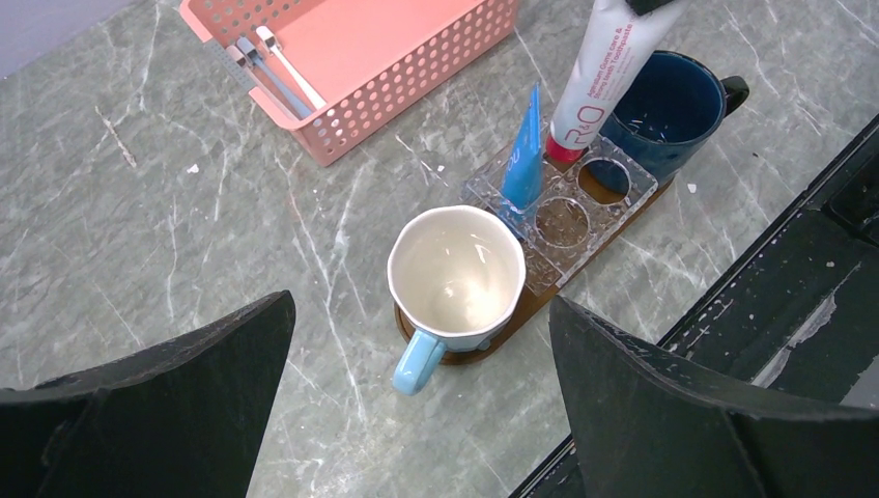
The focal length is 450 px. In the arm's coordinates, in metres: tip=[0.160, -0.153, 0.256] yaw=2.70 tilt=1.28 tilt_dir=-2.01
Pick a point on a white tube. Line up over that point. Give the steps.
White tube: pixel (606, 72)
Where the gripper would land: (435, 363)
Offset right in the image ≈ 0.097 m
Offset up in the image ≈ 0.144 m
Image right, in the arm's axes = (cos(yaw), sin(yaw)) = (cos(2.70), sin(2.70)) = (-0.904, 0.427)
Image up, in the arm's axes = (-sin(yaw), cos(yaw)) = (-0.427, -0.904)
Move = offset right × image right + offset up × image up = 0.097 × (-0.904, 0.427) + 0.144 × (-0.427, -0.904) = (-0.149, -0.089) m
New position = tip + move = (0.160, -0.153) + (-0.149, -0.089) = (0.011, -0.242) m
Distance to move = √((-0.149)² + (-0.089)²) = 0.174 m
Lined up already (within 0.02 m)? 0.174 ≥ 0.02, so no
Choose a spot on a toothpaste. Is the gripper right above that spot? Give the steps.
Toothpaste: pixel (523, 156)
Where the gripper would land: (435, 363)
Offset right in the image ≈ 0.056 m
Offset up in the image ≈ 0.120 m
Image right, in the arm's axes = (cos(yaw), sin(yaw)) = (cos(2.70), sin(2.70)) = (-0.904, 0.427)
Image up, in the arm's axes = (-sin(yaw), cos(yaw)) = (-0.427, -0.904)
Move = offset right × image right + offset up × image up = 0.056 × (-0.904, 0.427) + 0.120 × (-0.427, -0.904) = (-0.102, -0.085) m
New position = tip + move = (0.160, -0.153) + (-0.102, -0.085) = (0.058, -0.238) m
Distance to move = √((-0.102)² + (-0.085)²) = 0.133 m
Lined up (within 0.02 m)? 0.133 ≥ 0.02, so no
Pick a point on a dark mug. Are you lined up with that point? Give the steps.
Dark mug: pixel (669, 104)
Where the gripper would land: (435, 363)
Offset right in the image ≈ 0.197 m
Offset up in the image ≈ 0.222 m
Image right, in the arm's axes = (cos(yaw), sin(yaw)) = (cos(2.70), sin(2.70)) = (-0.904, 0.427)
Image up, in the arm's axes = (-sin(yaw), cos(yaw)) = (-0.427, -0.904)
Move = offset right × image right + offset up × image up = 0.197 × (-0.904, 0.427) + 0.222 × (-0.427, -0.904) = (-0.273, -0.117) m
New position = tip + move = (0.160, -0.153) + (-0.273, -0.117) = (-0.113, -0.270) m
Distance to move = √((-0.273)² + (-0.117)²) = 0.297 m
Lined up (within 0.02 m)? 0.297 ≥ 0.02, so no
